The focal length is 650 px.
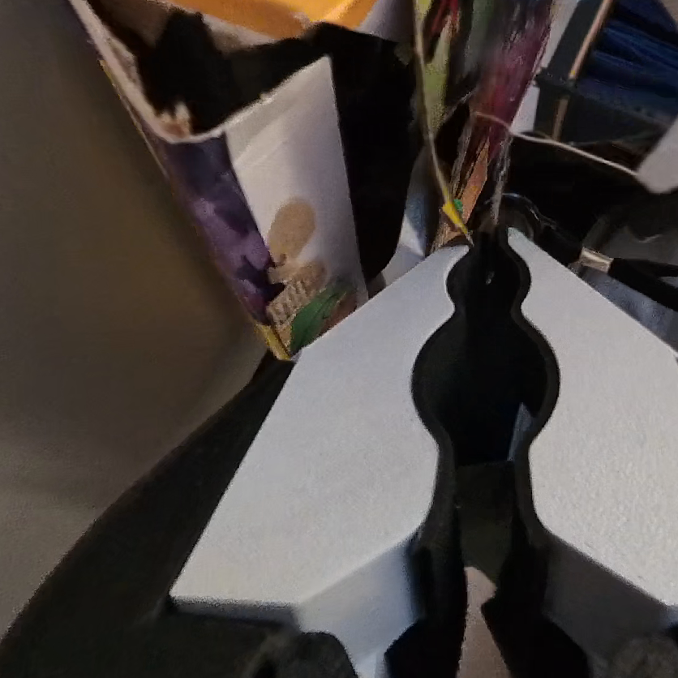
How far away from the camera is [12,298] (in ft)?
0.45

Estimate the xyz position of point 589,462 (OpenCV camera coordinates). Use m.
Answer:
(0.031, 0.015, 0.075)

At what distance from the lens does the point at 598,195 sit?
0.29 metres

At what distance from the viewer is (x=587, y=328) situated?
96mm

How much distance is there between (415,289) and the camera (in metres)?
0.11

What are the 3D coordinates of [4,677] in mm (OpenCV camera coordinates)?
(-28, 30, 70)

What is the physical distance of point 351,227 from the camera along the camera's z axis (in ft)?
0.44

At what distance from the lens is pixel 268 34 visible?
0.09 metres

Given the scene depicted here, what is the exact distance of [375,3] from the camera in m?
0.09

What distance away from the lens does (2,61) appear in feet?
0.36

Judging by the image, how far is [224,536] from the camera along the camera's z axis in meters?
0.08
